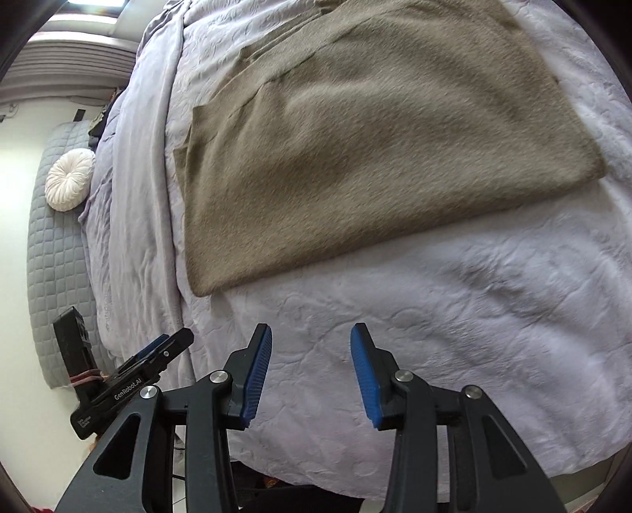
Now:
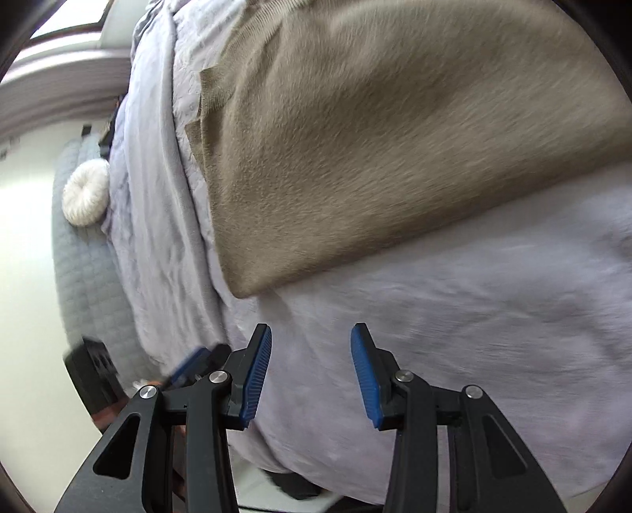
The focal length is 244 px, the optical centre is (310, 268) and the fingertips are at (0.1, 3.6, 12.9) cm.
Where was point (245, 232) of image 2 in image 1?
[207, 247]
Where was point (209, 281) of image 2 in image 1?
[175, 281]
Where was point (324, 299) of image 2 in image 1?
[253, 300]
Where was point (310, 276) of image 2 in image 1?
[245, 283]
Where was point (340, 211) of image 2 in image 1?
[267, 242]
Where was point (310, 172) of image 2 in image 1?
[254, 213]
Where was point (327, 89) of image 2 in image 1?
[271, 159]
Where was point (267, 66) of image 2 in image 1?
[240, 125]
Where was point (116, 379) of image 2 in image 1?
[91, 352]
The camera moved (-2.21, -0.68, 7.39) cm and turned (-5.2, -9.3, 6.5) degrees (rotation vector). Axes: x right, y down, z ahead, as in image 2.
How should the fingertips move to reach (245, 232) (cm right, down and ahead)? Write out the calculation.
Match in image 1: (207, 247)
Lens distortion: small
Without the rotation = (207, 247) rotated by (5.2, 9.3, -6.5) degrees = (247, 235)
Shift in y = 235 - 232 = 3 px, too small to triangulate
Depth by eye ≈ 18.9 cm
Right of the camera ≈ -5.2 cm
Down from the camera ≈ -2.9 cm
Offset = (right, down, depth) - fingertips = (-5.2, -2.9, 18.9) - (0.1, 3.6, 12.9) = (-5.3, -6.5, 6.0) cm
If I closed now, would that point be between the fingertips? no
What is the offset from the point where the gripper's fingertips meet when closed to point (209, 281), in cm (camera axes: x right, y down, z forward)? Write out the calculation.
Match in image 1: (175, 281)
Lens distortion: too large to triangulate
Depth by eye ≈ 28.3 cm
Right of the camera ≈ -12.5 cm
Down from the camera ≈ 1.5 cm
Offset = (right, down, depth) - fingertips = (-12.5, 1.5, 28.3) - (0.1, 3.6, 12.9) = (-12.6, -2.1, 15.4) cm
If I closed now, would that point be between the fingertips? no
